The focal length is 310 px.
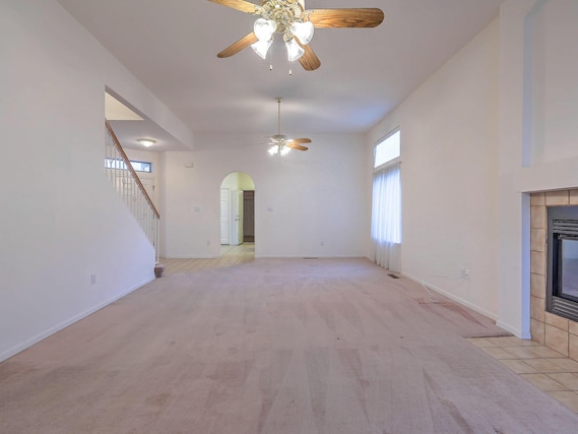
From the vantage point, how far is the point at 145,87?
4739 mm

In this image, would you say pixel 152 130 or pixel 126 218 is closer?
pixel 126 218

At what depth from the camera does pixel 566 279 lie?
2497mm

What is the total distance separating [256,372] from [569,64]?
330cm

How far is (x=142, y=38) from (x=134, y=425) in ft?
12.0

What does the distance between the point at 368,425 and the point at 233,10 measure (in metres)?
3.48

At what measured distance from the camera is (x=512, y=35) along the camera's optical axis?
286 cm

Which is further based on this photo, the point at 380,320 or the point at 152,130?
the point at 152,130

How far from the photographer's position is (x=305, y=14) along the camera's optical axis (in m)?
2.23

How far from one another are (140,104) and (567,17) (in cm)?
488

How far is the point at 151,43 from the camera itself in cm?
350

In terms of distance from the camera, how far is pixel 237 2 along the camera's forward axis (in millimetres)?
2165

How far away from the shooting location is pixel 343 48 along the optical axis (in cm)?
365

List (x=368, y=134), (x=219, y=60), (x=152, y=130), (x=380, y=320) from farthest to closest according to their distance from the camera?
1. (x=368, y=134)
2. (x=152, y=130)
3. (x=219, y=60)
4. (x=380, y=320)

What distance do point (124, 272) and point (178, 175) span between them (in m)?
4.05

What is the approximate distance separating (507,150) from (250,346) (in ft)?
9.52

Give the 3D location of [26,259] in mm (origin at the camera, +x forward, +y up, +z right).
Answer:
(2476, -351, -2157)

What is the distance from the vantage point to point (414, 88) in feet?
16.3

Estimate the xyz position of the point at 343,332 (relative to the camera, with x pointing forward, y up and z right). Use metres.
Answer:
(2.88, -1.07, 0.50)

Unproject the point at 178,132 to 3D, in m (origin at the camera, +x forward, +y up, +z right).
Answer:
(6.40, 1.76, -2.32)

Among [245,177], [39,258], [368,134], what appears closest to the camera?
[39,258]

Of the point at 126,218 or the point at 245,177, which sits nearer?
the point at 126,218

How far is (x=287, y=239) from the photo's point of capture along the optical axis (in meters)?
7.85
